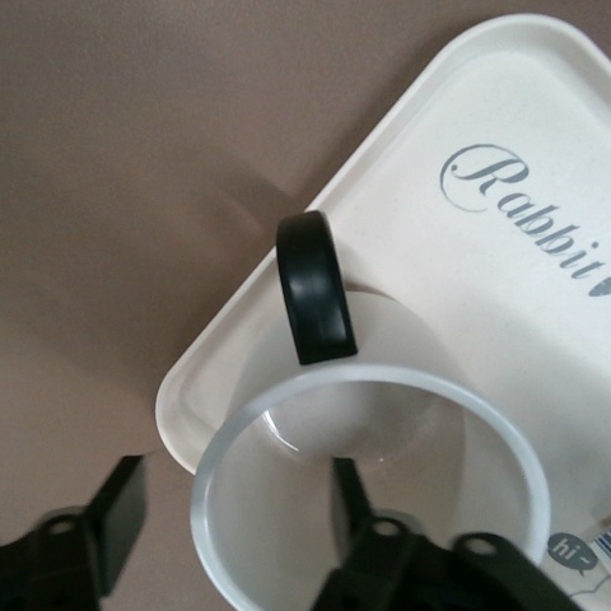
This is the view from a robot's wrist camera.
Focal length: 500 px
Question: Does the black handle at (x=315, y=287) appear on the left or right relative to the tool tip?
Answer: right

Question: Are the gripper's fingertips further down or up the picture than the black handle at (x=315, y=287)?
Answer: down

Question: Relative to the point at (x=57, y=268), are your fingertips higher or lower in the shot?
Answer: lower

